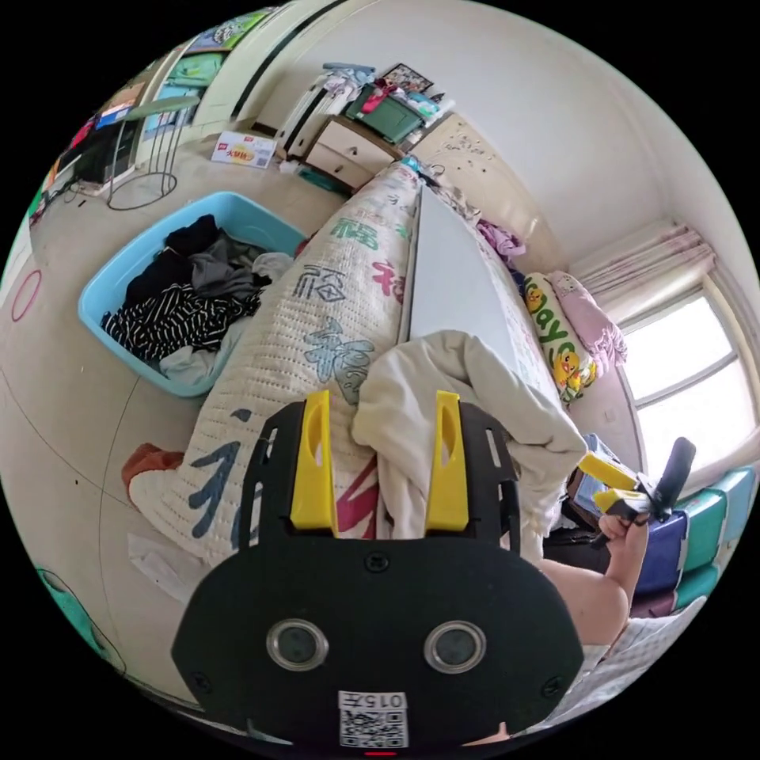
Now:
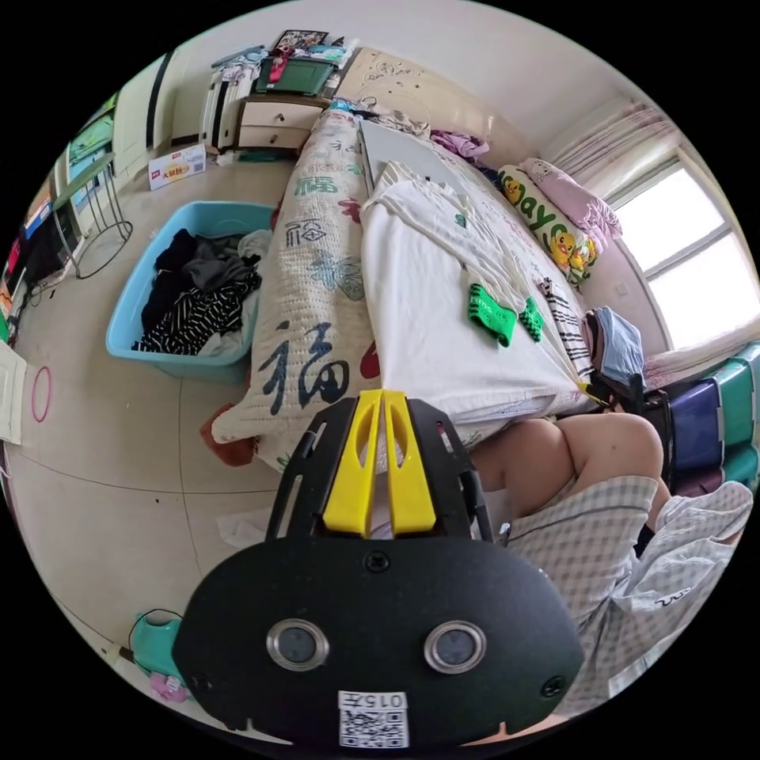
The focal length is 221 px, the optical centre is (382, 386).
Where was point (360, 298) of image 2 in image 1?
[356, 403]
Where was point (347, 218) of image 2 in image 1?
[377, 286]
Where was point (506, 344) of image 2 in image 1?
hidden
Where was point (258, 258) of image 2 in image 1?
[268, 282]
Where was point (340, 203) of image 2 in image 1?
[374, 265]
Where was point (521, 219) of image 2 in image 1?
[534, 330]
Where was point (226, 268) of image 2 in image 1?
[230, 278]
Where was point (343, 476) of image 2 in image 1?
moved
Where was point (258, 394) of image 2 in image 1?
[182, 499]
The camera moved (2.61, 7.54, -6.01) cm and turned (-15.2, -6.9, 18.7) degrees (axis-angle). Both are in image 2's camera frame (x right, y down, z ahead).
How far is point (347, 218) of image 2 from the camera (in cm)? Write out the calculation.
Match in image 1: (377, 286)
Lens distortion: too large to triangulate
Depth ≈ 30.4 cm
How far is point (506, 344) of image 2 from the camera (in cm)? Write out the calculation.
Match in image 1: hidden, so can't triangulate
Depth ≈ 33.7 cm
